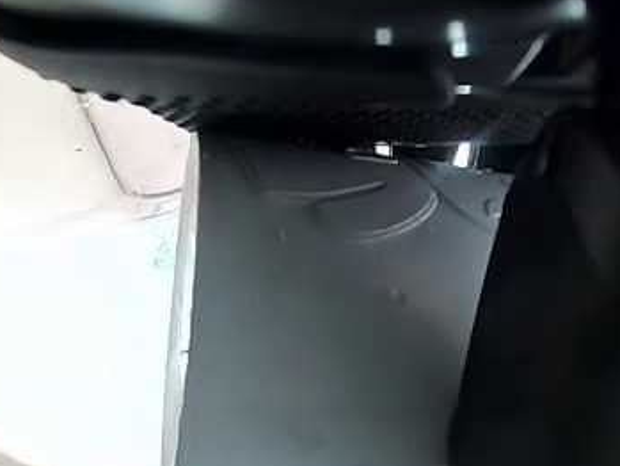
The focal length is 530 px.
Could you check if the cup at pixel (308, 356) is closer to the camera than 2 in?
No

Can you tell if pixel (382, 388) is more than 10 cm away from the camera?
No

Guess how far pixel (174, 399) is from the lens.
About 7.7 cm

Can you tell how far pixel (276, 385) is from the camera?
About 7.4 cm

